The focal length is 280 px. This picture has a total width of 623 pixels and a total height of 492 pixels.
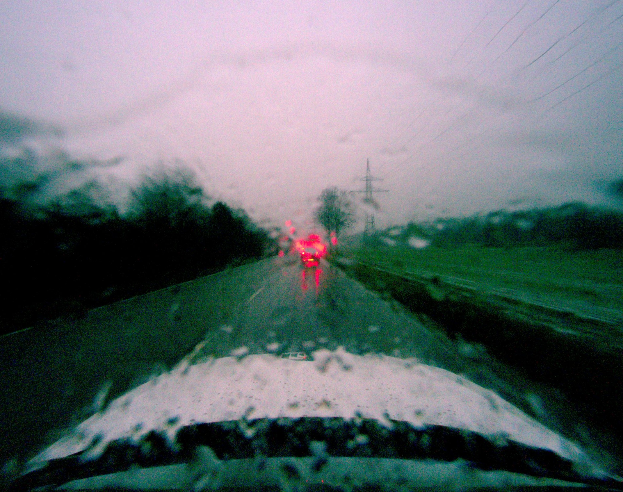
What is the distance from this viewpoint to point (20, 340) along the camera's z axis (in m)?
4.84

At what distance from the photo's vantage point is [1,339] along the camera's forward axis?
4.84m

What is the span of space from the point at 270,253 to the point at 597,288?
4144 centimetres

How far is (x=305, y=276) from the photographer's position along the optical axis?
75.5 ft

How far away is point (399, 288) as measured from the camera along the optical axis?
964 cm

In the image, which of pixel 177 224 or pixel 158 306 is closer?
pixel 158 306

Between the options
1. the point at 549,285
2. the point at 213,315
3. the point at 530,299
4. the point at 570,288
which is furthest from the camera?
the point at 549,285

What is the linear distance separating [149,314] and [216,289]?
386 centimetres

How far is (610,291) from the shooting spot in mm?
18061

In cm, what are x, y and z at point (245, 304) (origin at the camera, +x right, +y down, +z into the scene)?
(-180, 155, 750)

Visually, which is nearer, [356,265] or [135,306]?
[135,306]

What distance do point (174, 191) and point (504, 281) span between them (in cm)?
2773

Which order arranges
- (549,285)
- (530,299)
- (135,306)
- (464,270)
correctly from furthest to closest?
(464,270)
(549,285)
(530,299)
(135,306)

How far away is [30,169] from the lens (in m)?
10.7

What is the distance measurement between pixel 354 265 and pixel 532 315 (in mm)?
10830

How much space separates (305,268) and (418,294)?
48.7 feet

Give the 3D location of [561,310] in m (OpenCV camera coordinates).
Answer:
(10.30, 2.63, 12.10)

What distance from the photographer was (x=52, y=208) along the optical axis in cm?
1127

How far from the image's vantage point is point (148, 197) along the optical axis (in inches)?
917

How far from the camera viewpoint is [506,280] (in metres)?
24.1

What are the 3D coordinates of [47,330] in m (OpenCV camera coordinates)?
(-5.29, 1.67, 5.43)

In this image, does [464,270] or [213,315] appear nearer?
[213,315]

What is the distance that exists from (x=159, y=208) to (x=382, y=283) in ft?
68.9
